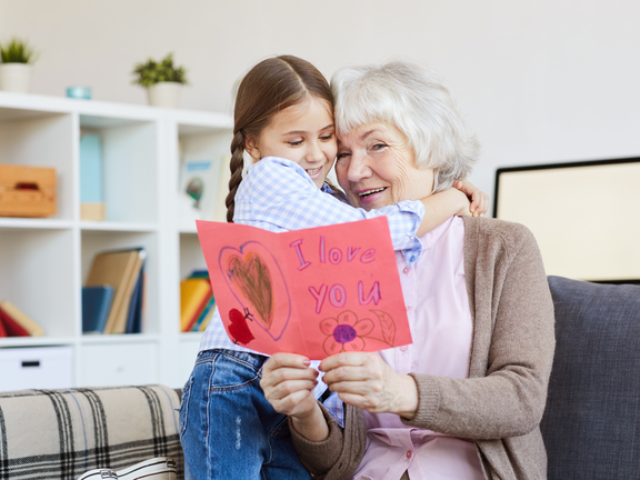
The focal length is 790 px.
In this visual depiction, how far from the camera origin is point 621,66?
256cm

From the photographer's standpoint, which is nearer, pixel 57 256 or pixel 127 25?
pixel 57 256

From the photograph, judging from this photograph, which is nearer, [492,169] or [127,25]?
[492,169]

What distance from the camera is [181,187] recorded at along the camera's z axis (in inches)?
142

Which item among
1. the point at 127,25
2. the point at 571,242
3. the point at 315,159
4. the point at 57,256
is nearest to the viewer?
the point at 315,159

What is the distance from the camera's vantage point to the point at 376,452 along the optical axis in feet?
4.39

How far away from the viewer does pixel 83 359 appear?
309 cm

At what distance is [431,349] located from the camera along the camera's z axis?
130cm

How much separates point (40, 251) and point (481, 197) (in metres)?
2.23

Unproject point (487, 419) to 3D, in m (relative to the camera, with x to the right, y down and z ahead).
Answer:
(0.23, 0.25, 1.12)

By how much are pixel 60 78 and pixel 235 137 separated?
3.15 m

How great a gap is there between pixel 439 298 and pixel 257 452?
1.28 feet

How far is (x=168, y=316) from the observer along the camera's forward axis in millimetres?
3276

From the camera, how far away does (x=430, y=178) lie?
1449 millimetres

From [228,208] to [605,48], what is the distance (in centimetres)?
165

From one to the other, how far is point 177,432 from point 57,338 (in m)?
1.57

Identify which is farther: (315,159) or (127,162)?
(127,162)

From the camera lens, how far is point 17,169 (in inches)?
117

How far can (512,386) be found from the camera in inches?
45.3

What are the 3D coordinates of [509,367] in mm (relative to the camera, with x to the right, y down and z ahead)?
(281, 189, 1188)

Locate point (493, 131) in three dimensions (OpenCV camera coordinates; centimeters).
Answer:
(63, -39, 288)

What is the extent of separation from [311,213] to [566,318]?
0.64 metres

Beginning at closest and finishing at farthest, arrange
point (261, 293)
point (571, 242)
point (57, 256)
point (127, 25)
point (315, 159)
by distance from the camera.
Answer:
point (261, 293), point (315, 159), point (571, 242), point (57, 256), point (127, 25)
